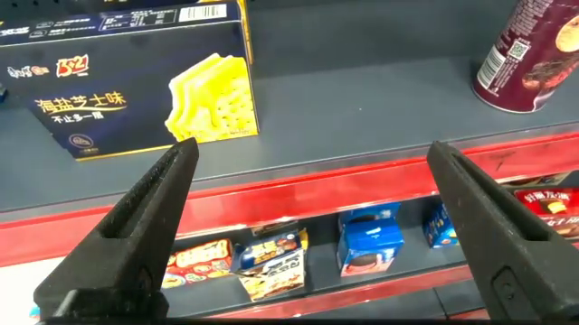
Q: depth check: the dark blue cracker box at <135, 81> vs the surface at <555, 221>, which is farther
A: surface at <555, 221>
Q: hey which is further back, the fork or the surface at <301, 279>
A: no fork in this image
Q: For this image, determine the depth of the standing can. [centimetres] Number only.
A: 23.2
